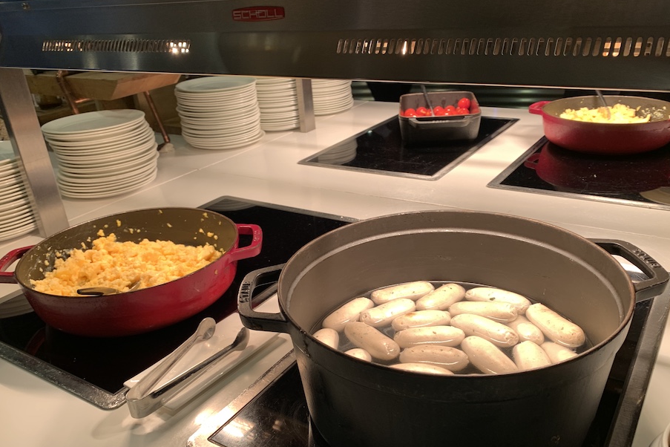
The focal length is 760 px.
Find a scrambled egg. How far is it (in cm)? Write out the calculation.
Pixel: (123, 265)
Endpoints: (32, 281), (222, 252)
Apparent size = √((222 - 32)² + (281 - 252)²) = 192 px
Physical size ≈ 26.2 cm
Distance = focal length · physical size / apparent size = 760 · 26.2 / 192 = 103.7 cm
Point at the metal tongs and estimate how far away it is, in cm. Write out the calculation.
Pixel: (151, 380)
Endpoints: (130, 409), (244, 328)
Apparent size = √((244 - 130)² + (409 - 328)²) = 140 px
Physical size ≈ 15.8 cm
Distance = focal length · physical size / apparent size = 760 · 15.8 / 140 = 85.8 cm
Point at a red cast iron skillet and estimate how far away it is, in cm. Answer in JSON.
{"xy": [136, 301], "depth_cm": 92.5}
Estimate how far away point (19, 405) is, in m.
0.887
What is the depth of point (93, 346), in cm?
96.9
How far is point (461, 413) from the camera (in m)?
0.676
